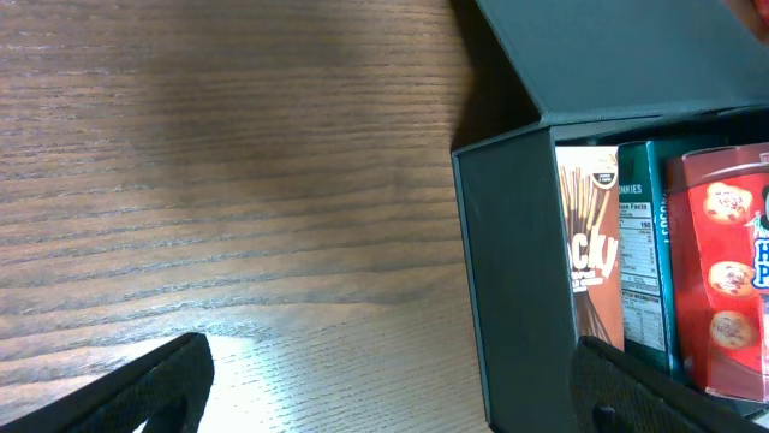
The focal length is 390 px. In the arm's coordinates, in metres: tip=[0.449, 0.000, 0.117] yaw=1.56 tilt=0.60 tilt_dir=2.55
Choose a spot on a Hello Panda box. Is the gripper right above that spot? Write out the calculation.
Hello Panda box: at (716, 176)
Spot straight below the gripper: (304, 285)
Error right in the picture ≈ 0.215 m
Error up in the picture ≈ 0.063 m
Picture right, in the arm's axes = (cos(yaw), sin(yaw)) = (cos(1.56), sin(1.56)) = (0.011, 1.000)
Picture up, in the arm's axes = (-sin(yaw), cos(yaw)) = (-1.000, 0.011)
Move = error right * picture right + error up * picture up = 0.215 * (0.011, 1.000) + 0.063 * (-1.000, 0.011) = (-0.061, 0.216) m
Target = tip + move = (0.449, 0.000) + (-0.061, 0.216) = (0.388, 0.216) m
Distance to move = sqrt((-0.061)^2 + 0.216^2) = 0.224 m
Lined up (within 0.02 m)? 0.224 >= 0.02, so no
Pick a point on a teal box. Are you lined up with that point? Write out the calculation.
Teal box: at (642, 155)
Spot straight below the gripper: (304, 285)
Error right in the picture ≈ 0.199 m
Error up in the picture ≈ 0.079 m
Picture right, in the arm's axes = (cos(yaw), sin(yaw)) = (cos(1.56), sin(1.56)) = (0.011, 1.000)
Picture up, in the arm's axes = (-sin(yaw), cos(yaw)) = (-1.000, 0.011)
Move = error right * picture right + error up * picture up = 0.199 * (0.011, 1.000) + 0.079 * (-1.000, 0.011) = (-0.077, 0.200) m
Target = tip + move = (0.449, 0.000) + (-0.077, 0.200) = (0.372, 0.200) m
Distance to move = sqrt((-0.077)^2 + 0.200^2) = 0.214 m
Lined up (within 0.02 m)? 0.214 >= 0.02, so no
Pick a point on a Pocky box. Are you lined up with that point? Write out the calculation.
Pocky box: at (585, 161)
Spot straight below the gripper: (304, 285)
Error right in the picture ≈ 0.162 m
Error up in the picture ≈ 0.075 m
Picture right, in the arm's axes = (cos(yaw), sin(yaw)) = (cos(1.56), sin(1.56)) = (0.011, 1.000)
Picture up, in the arm's axes = (-sin(yaw), cos(yaw)) = (-1.000, 0.011)
Move = error right * picture right + error up * picture up = 0.162 * (0.011, 1.000) + 0.075 * (-1.000, 0.011) = (-0.073, 0.163) m
Target = tip + move = (0.449, 0.000) + (-0.073, 0.163) = (0.376, 0.163) m
Distance to move = sqrt((-0.073)^2 + 0.163^2) = 0.179 m
Lined up (within 0.02 m)? 0.179 >= 0.02, so no
